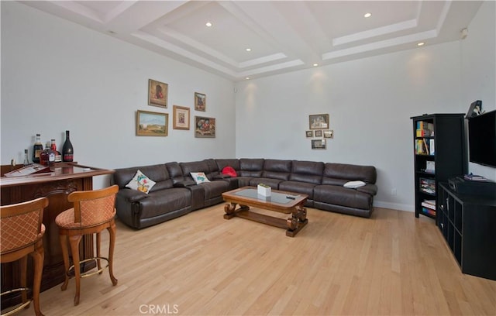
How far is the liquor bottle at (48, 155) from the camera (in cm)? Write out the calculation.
Endpoints: (51, 143), (51, 165)
Actual size ≈ 27.8 cm
Size in pixels = 165 − 143 = 22 px
Focal length ≈ 220 px
Distance = focal length × actual size ÷ size in pixels = 220 × 27.8 ÷ 22 = 278.0 cm
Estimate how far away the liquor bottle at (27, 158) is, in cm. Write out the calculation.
Endpoints: (25, 149), (26, 165)
Actual size ≈ 21.1 cm
Size in pixels = √((26 − 25)² + (165 − 149)²) = 16 px
Distance = focal length × actual size ÷ size in pixels = 220 × 21.1 ÷ 16 = 290.1 cm
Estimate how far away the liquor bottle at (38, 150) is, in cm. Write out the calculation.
Endpoints: (39, 133), (37, 163)
Actual size ≈ 38.6 cm
Size in pixels = √((39 − 37)² + (163 − 133)²) = 30 px
Distance = focal length × actual size ÷ size in pixels = 220 × 38.6 ÷ 30 = 283.1 cm
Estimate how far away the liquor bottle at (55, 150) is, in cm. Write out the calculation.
Endpoints: (51, 139), (58, 162)
Actual size ≈ 33.0 cm
Size in pixels = √((58 − 51)² + (162 − 139)²) = 24 px
Distance = focal length × actual size ÷ size in pixels = 220 × 33.0 ÷ 24 = 302.5 cm
